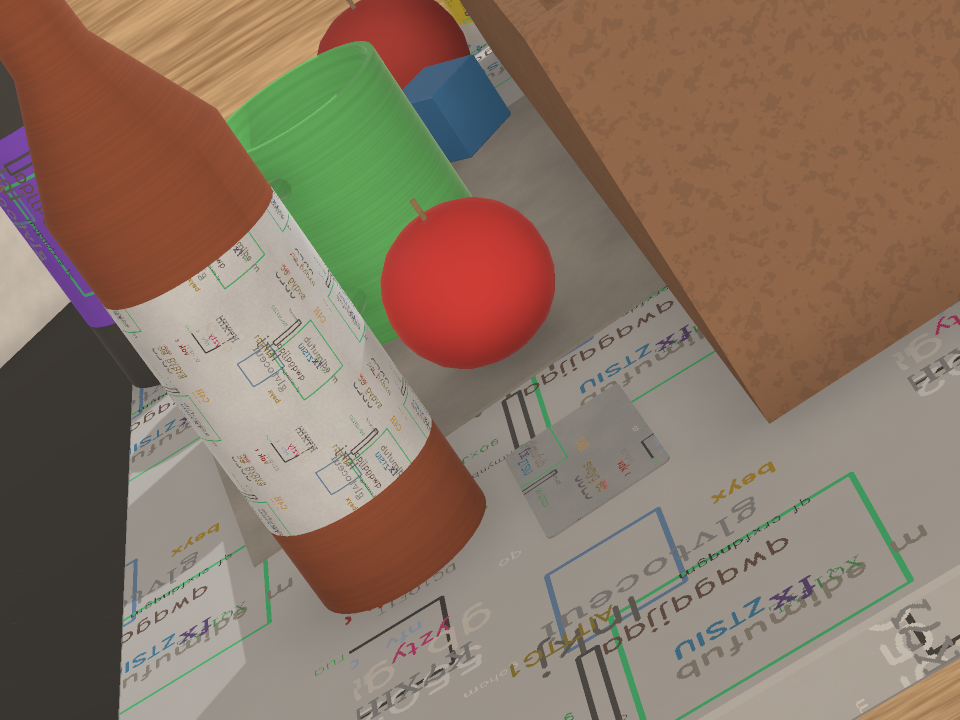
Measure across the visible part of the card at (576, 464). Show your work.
Physical size ≈ 5.4 cm
Edges: (526, 498), (644, 421)
Size in pixels = sqrt((644 - 526)^2 + (498 - 421)^2) = 141 px
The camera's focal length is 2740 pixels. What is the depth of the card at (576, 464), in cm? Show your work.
Depth = focal length * physical size / size in pixels = 2740 * 5.4 / 141 = 104.9 cm
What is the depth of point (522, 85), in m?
1.362
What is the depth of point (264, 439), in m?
1.008
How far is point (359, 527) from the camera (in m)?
1.023
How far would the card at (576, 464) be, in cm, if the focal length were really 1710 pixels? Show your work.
Depth = focal length * physical size / size in pixels = 1710 * 5.4 / 141 = 65.5 cm
